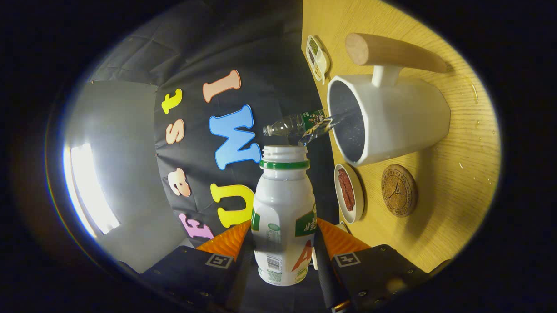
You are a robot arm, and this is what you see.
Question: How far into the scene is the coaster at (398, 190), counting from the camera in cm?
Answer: about 15.7 centimeters

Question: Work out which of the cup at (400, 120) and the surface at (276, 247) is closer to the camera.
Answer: the cup at (400, 120)

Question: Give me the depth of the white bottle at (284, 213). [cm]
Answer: about 9.3 centimeters

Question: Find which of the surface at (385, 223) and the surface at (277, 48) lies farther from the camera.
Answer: the surface at (277, 48)

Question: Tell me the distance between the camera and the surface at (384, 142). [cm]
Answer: about 7.5 centimeters

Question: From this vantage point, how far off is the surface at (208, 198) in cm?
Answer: about 82.4 centimeters

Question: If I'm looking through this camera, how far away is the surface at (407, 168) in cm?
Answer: about 13.8 centimeters

